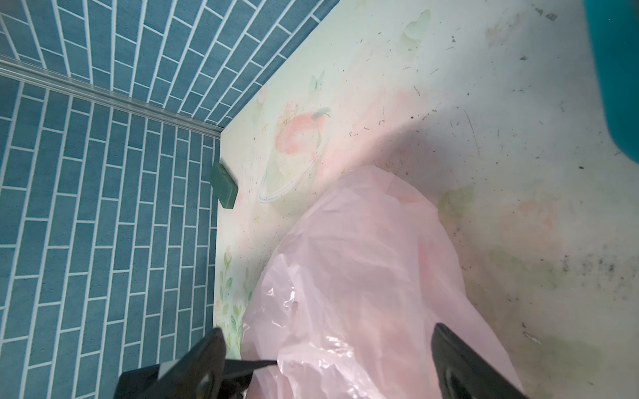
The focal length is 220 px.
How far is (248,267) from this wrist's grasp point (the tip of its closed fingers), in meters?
0.52

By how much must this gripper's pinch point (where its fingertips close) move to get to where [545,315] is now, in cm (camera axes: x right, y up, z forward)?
(18.1, -3.1, 8.8)

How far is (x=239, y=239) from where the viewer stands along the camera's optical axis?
61.8cm

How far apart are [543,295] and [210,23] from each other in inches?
25.80

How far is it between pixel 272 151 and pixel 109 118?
0.53m

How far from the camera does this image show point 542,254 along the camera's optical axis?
18.7 cm

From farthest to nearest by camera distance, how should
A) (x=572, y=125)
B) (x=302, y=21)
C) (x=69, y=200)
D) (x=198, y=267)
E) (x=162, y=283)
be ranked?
(x=198, y=267) → (x=162, y=283) → (x=69, y=200) → (x=302, y=21) → (x=572, y=125)

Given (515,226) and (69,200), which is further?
(69,200)

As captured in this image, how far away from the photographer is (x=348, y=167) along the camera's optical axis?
0.35 metres

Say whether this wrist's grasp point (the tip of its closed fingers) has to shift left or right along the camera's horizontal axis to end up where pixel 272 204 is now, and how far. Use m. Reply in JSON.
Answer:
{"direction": "left", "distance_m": 0.116}

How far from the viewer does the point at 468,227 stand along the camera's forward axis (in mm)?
228

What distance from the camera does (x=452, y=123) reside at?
247mm

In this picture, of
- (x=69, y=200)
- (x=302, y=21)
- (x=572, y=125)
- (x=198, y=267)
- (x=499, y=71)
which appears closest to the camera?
(x=572, y=125)

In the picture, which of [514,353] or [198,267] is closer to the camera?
[514,353]

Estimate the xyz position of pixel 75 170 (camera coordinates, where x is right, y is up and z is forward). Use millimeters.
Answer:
(-657, 95, 592)

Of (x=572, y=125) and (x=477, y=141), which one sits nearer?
(x=572, y=125)

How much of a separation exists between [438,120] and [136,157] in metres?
0.82

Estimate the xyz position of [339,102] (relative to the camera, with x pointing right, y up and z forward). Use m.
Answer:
(0.025, 0.166, 0.379)

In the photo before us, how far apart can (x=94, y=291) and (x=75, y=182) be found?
0.887 feet

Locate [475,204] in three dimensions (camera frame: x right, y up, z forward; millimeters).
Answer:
(150, 3, 225)

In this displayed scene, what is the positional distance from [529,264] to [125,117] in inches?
37.97

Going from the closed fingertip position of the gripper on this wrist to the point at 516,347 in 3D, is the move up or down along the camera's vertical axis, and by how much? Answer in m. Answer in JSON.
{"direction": "down", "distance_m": 0.063}

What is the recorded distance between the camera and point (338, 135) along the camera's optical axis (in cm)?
37.4

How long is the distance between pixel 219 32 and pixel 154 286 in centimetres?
67.0

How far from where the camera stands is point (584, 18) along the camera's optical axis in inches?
7.16

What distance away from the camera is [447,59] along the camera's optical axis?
257 mm

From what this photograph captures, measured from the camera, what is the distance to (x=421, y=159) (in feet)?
0.88
